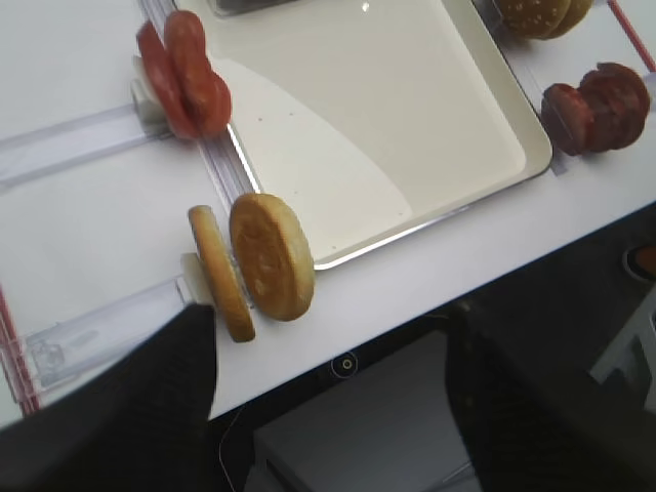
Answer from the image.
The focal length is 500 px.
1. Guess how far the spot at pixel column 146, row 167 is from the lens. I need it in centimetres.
38
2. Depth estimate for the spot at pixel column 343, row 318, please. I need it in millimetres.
380
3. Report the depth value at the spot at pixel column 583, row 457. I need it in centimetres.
6
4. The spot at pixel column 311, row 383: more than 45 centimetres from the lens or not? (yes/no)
yes
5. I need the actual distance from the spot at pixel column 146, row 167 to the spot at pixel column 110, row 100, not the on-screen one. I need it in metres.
0.06
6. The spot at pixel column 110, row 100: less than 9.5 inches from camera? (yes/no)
no
